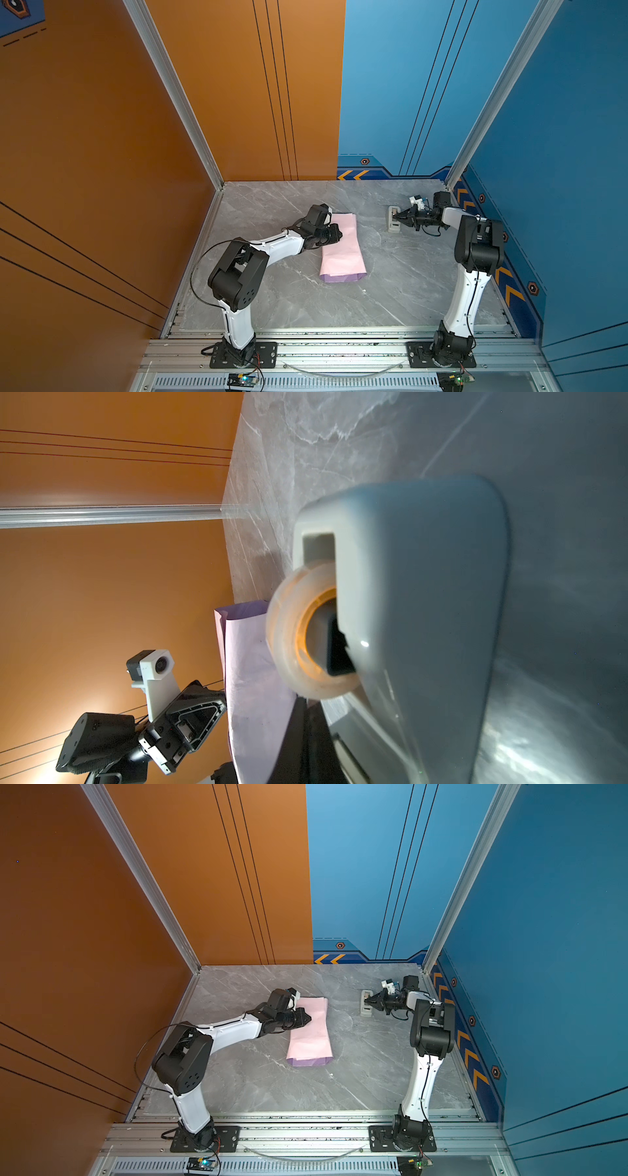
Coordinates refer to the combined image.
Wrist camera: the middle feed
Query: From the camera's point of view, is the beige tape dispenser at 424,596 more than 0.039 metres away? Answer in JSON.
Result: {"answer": true}
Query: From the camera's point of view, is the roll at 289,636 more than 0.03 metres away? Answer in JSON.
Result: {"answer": true}
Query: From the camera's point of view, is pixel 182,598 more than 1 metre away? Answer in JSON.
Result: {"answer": false}
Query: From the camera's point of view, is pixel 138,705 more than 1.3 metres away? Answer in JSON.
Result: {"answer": false}
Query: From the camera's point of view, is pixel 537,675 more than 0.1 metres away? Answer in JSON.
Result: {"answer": false}
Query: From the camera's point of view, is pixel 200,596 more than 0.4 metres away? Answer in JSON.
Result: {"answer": true}
